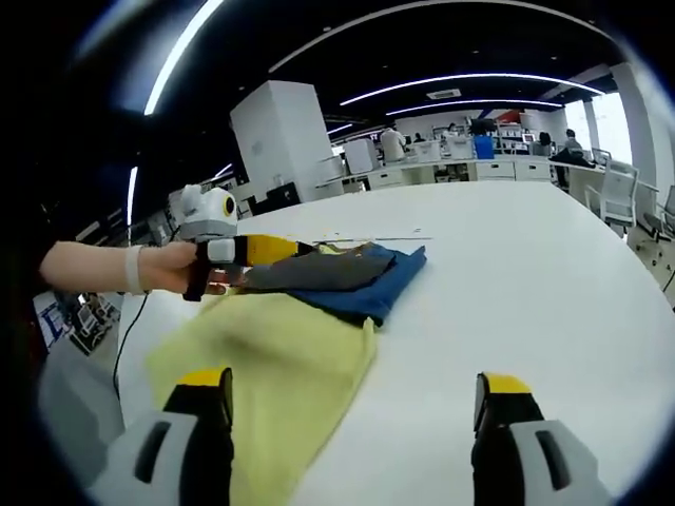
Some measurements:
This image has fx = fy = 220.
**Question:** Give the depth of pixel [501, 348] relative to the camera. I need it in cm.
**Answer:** 15.5

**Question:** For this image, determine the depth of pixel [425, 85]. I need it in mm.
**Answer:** 4013

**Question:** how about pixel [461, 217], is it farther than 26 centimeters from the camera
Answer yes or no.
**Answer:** Yes

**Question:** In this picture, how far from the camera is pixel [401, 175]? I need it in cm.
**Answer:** 216.0

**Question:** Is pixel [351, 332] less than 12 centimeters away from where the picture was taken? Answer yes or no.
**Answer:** No

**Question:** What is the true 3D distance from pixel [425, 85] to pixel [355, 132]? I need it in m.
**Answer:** 2.574

